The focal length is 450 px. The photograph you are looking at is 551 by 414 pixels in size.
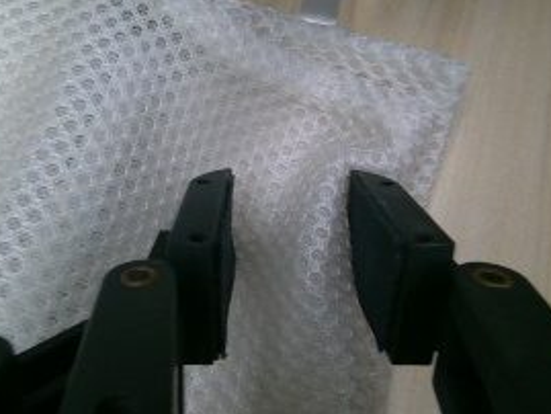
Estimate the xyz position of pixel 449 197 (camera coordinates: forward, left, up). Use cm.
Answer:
(11.9, -4.6, 0.2)

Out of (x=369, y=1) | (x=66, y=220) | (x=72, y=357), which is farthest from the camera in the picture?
(x=369, y=1)

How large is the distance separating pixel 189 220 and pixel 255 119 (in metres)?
0.042

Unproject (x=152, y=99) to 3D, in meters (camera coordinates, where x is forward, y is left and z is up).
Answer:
(0.117, 0.033, 0.028)

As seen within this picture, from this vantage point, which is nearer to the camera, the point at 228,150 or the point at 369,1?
the point at 228,150

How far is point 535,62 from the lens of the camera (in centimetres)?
12.9

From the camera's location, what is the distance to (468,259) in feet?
0.378

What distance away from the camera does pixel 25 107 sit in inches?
4.51

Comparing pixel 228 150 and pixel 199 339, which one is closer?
pixel 199 339

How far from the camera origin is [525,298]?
63 millimetres

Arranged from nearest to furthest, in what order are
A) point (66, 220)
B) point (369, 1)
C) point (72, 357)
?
1. point (72, 357)
2. point (66, 220)
3. point (369, 1)

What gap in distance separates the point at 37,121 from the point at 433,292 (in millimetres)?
103

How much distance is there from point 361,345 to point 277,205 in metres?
0.034

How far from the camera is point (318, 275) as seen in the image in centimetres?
9.3

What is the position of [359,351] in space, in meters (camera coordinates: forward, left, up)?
(0.092, -0.017, -0.030)

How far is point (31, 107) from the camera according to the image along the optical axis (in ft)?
0.376

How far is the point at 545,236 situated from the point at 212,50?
0.100m

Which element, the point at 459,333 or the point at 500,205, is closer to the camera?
the point at 459,333

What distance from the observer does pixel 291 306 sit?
0.093 meters

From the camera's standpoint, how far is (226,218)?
80 millimetres

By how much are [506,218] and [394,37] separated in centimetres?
5.9

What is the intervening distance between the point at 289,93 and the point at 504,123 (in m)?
0.061

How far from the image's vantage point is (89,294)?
0.326ft
